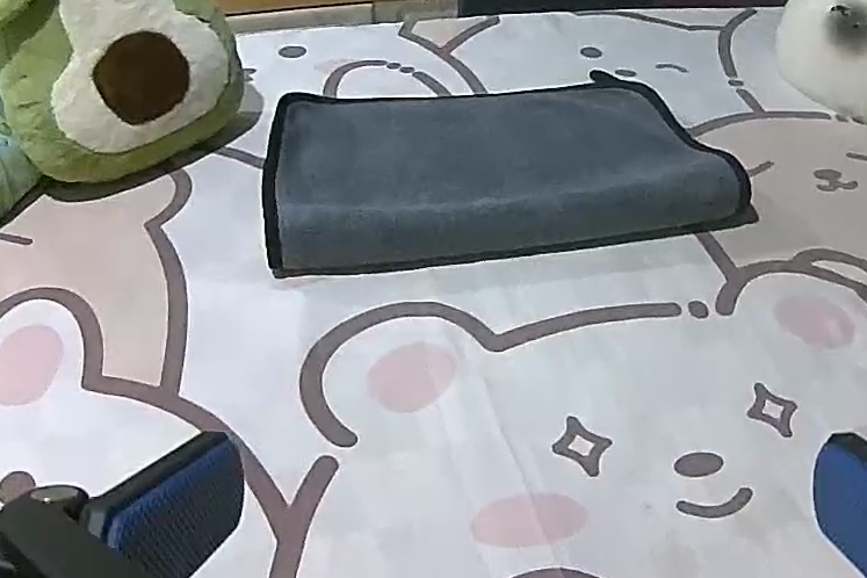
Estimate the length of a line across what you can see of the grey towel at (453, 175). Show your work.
Real span ≈ 30.3 cm
Endpoints: (261, 189), (734, 157)
Apparent span = √((734 - 261)² + (189 - 157)²) = 474 px
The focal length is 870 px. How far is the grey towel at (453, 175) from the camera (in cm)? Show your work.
Distance = focal length · real span / apparent span = 870 · 30.3 / 474 = 55.6 cm
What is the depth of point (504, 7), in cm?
145.2
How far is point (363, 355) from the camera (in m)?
0.439
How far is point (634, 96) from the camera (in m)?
0.666
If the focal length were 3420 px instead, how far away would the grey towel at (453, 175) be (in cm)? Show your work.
Distance = focal length · real span / apparent span = 3420 · 30.3 / 474 = 218.6 cm
